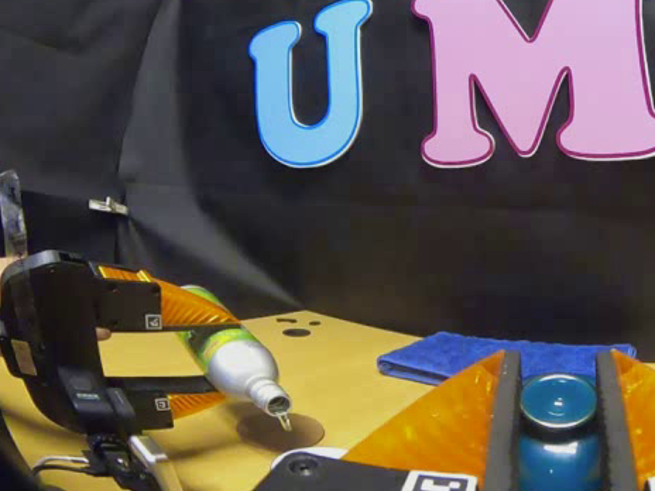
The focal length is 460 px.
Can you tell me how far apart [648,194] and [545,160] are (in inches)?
6.03

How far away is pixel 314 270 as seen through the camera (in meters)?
0.98

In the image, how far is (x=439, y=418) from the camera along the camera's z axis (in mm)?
108

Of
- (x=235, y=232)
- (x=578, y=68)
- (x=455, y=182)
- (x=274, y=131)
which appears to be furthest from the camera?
(x=235, y=232)

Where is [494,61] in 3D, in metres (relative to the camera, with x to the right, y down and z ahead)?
(0.226, -0.300, 0.567)

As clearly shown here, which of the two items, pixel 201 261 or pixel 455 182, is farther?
pixel 201 261

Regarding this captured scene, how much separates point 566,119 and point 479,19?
9.08 inches

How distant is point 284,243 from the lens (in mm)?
1010

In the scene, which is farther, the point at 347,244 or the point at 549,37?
the point at 347,244

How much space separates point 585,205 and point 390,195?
0.34 m

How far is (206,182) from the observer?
1.18 metres

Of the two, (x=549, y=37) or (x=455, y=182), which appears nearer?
(x=549, y=37)

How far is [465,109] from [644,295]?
40.9cm

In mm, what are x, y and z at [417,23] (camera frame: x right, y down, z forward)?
(120, -410, 659)

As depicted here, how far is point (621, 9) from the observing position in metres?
0.41

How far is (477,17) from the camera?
573 mm

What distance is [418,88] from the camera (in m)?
0.68

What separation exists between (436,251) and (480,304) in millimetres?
121

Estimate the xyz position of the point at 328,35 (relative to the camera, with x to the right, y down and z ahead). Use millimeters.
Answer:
(-32, -446, 811)

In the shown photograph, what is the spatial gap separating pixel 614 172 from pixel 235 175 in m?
0.84

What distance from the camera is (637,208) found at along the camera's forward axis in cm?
47.5

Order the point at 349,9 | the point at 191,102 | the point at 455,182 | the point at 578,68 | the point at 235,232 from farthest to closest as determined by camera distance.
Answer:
the point at 191,102
the point at 235,232
the point at 349,9
the point at 455,182
the point at 578,68

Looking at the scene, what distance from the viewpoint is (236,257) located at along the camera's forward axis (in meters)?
1.15
